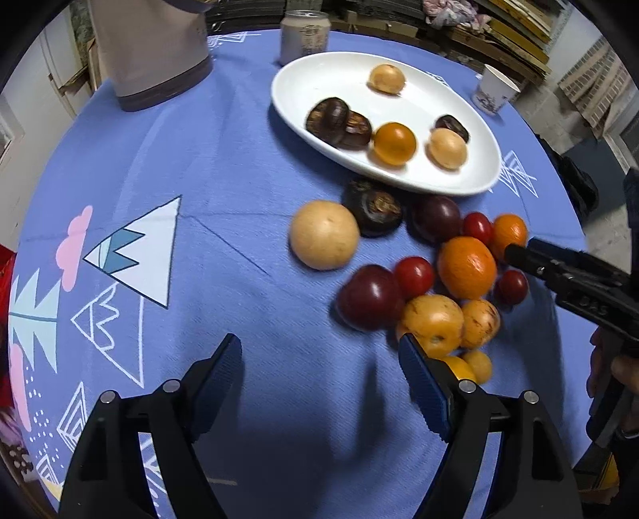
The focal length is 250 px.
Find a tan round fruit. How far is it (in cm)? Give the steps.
Location: (322, 233)
Endpoints: (289, 235), (359, 235)
Size in pixels = 359 - 289 = 70 px
Physical size ≈ 4.4 cm
Distance from the camera = focal length × physical size / size in pixels = 250 × 4.4 / 70 = 15.7 cm
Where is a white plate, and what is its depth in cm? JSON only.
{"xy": [309, 80], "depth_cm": 22.4}
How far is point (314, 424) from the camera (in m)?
0.135
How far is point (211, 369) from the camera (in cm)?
8.2
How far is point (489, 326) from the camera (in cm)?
13.5
